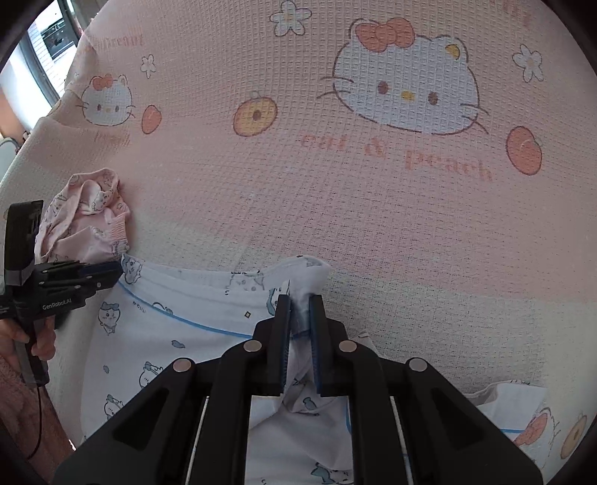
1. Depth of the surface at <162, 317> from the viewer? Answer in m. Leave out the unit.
0.173
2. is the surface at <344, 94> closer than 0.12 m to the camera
no
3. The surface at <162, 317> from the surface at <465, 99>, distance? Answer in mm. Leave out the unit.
420
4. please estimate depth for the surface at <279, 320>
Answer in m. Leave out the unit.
0.097
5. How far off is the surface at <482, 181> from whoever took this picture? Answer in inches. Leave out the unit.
7.4
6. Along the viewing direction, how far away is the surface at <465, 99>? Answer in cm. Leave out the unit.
18.7
